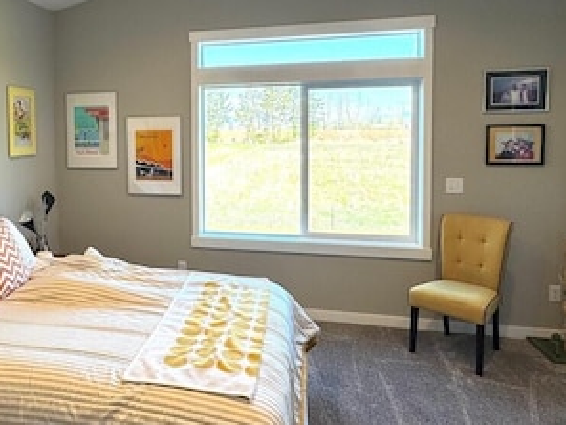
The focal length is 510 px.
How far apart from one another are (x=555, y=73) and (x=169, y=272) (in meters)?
3.03

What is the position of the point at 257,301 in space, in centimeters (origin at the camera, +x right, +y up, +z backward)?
(-16, -44, -268)

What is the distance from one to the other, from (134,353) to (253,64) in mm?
2749

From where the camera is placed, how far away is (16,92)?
11.5ft

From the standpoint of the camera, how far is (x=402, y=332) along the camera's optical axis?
425 cm

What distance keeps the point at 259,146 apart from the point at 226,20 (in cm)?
107

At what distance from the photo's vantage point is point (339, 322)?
14.3ft

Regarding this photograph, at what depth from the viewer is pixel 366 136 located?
4.20 metres

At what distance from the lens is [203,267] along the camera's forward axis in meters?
4.35

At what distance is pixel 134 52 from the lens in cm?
405

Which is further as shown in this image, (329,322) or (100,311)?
(329,322)

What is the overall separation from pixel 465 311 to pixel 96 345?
2.44 metres

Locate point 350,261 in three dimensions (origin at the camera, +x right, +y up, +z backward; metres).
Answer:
(0.47, -0.36, -4.30)

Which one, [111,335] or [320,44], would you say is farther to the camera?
[320,44]

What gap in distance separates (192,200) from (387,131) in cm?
164

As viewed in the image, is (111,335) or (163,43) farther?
(163,43)

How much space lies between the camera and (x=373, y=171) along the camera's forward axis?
4254 millimetres

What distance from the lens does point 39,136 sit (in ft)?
12.9

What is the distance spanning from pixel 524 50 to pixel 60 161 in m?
3.73

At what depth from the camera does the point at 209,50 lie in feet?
13.4

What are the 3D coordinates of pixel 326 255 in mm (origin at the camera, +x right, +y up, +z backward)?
(289, -318, -4302)
